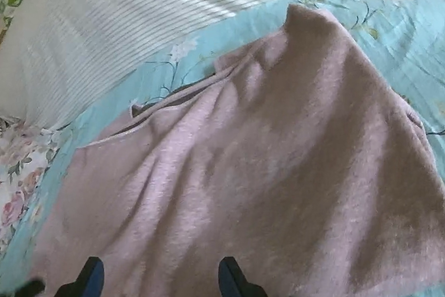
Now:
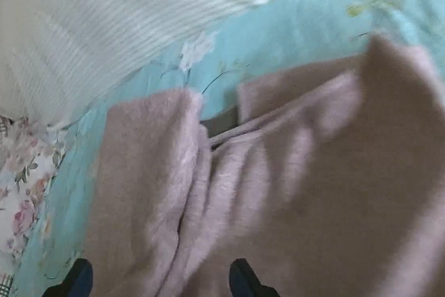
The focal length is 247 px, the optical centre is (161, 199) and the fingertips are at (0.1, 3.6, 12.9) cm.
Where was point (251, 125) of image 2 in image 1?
[221, 74]
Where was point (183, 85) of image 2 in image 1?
[172, 74]
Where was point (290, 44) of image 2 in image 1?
[250, 35]
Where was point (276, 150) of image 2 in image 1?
[238, 84]
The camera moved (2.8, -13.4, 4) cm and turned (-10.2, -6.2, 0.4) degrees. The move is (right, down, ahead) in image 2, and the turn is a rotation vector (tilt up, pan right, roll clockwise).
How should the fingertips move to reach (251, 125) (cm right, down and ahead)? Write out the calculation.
Same point in image 1: (221, 74)
Lens distortion: too large to triangulate
Depth by eye ≈ 18.3 cm
Right of the camera ≈ 7.3 cm
Down from the camera ≈ -5.9 cm
Offset = (right, down, depth) − fingertips = (7.3, -5.9, 18.3) − (0.1, 3.6, 12.9) = (7.2, -9.5, 5.4) cm
Would the fingertips close on that exact spot? no
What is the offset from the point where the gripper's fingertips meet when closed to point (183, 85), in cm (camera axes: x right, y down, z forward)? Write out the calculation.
Same point in image 1: (172, 74)
Lens distortion: too large to triangulate
Depth by eye ≈ 29.0 cm
Right of the camera ≈ 2.9 cm
Down from the camera ≈ -14.5 cm
Offset = (right, down, depth) − fingertips = (2.9, -14.5, 29.0) − (0.1, 3.6, 12.9) = (2.8, -18.1, 16.1) cm
Would the fingertips close on that exact spot? no
